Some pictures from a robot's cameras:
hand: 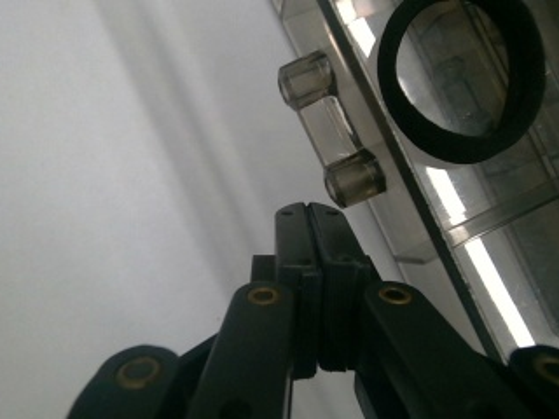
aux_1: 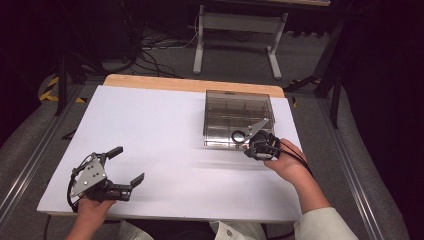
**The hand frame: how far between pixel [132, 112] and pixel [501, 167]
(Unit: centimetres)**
~15.8 centimeters

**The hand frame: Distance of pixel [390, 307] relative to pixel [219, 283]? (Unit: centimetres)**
~9.9 centimeters

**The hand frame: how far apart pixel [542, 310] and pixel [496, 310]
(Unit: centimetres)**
~2.1 centimeters

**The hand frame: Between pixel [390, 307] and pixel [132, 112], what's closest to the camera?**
pixel [390, 307]

